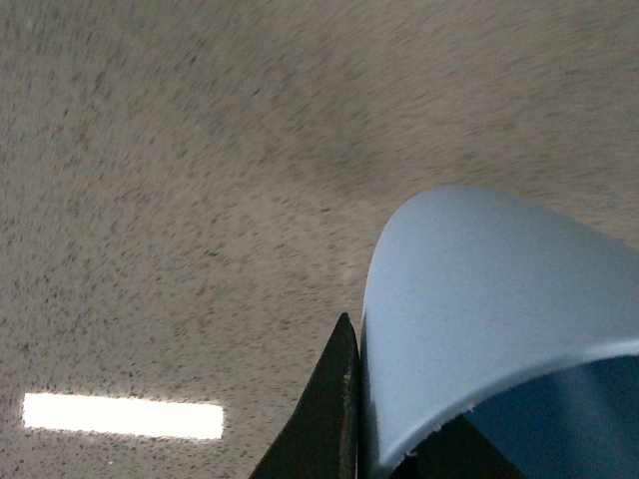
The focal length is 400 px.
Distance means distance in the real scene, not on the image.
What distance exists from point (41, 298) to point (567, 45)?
0.340 m

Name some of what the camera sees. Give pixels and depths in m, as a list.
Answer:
- cup wall (479, 299): 0.069 m

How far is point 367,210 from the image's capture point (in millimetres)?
231

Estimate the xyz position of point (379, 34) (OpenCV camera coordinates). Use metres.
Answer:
(0.035, -0.121, 0.228)

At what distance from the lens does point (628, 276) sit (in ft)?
0.215

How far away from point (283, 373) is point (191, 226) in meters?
0.101

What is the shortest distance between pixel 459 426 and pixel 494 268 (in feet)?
0.095

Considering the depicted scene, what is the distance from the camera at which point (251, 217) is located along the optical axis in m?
0.229

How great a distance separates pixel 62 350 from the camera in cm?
23.1

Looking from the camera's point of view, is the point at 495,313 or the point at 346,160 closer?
the point at 495,313

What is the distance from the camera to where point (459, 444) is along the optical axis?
2.37 inches

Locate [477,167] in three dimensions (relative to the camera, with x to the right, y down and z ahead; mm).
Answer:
(93, -46, 232)

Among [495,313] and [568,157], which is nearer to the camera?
[495,313]

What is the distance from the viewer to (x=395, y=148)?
230 mm

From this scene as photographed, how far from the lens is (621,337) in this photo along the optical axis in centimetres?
5.3

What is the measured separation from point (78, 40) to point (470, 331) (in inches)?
10.30

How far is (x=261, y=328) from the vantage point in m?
0.233
